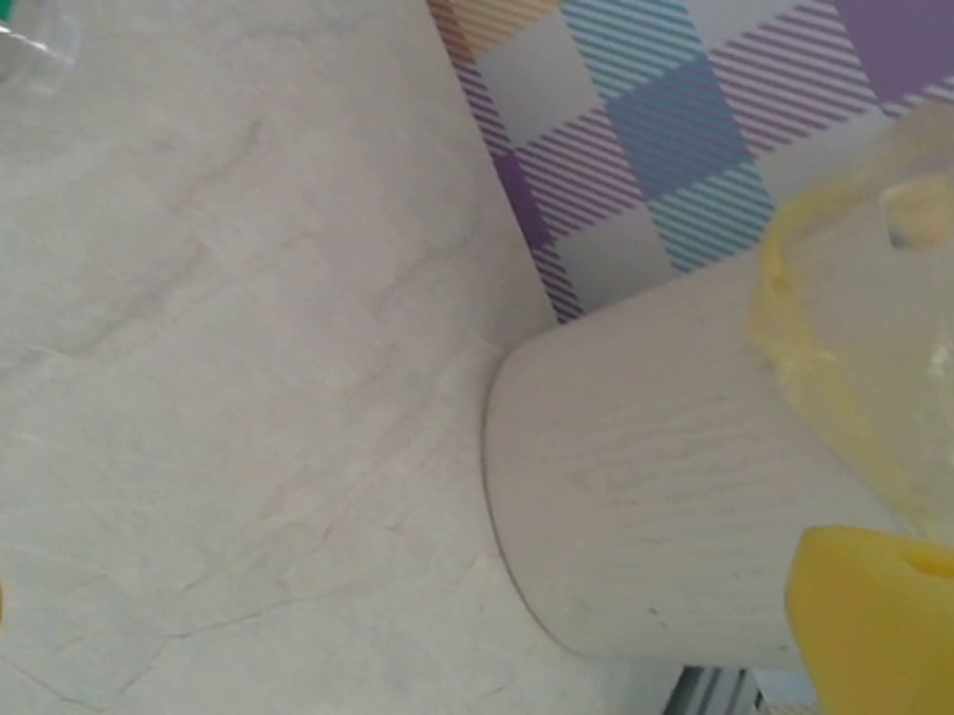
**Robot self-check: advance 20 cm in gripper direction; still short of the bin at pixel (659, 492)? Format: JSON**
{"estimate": true}

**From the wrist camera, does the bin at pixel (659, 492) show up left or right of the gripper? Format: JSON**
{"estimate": "right"}

